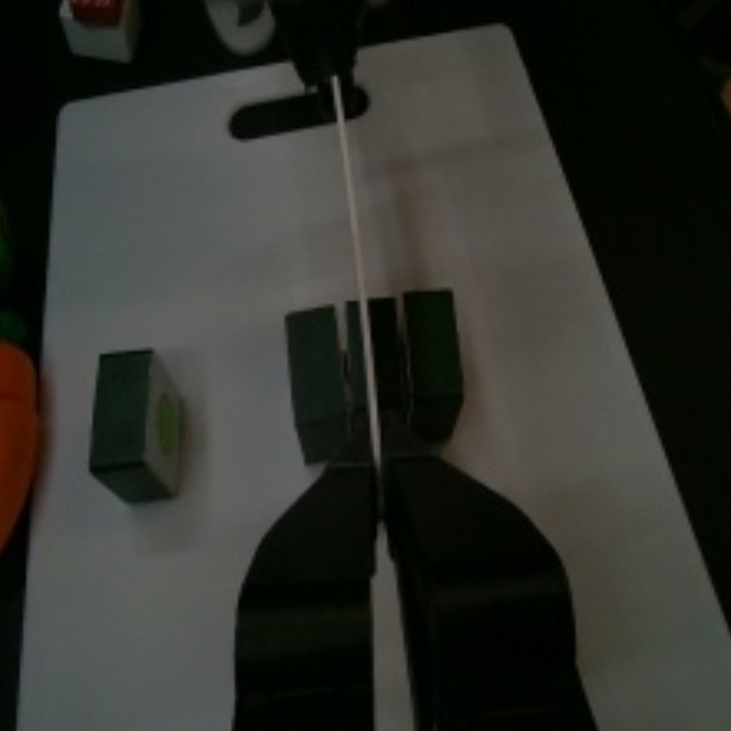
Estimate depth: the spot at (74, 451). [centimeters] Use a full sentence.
From the lens, the spot at (74, 451) is about 20.0 cm away.

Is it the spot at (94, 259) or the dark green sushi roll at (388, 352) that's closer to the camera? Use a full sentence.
Weighing the spot at (94, 259) against the dark green sushi roll at (388, 352) for camera distance, the nearer is the dark green sushi roll at (388, 352).

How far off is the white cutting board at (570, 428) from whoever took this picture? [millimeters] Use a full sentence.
From the viewpoint of this photo, the white cutting board at (570, 428) is 202 mm away.

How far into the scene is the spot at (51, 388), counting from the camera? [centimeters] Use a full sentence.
The distance between the lens and the spot at (51, 388) is 20.8 cm.

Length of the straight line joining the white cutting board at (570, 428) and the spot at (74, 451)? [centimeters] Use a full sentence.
Between the white cutting board at (570, 428) and the spot at (74, 451), the distance is 19.3 cm.

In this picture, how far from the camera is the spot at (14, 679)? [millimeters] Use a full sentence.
Seen from the camera, the spot at (14, 679) lies at a depth of 176 mm.

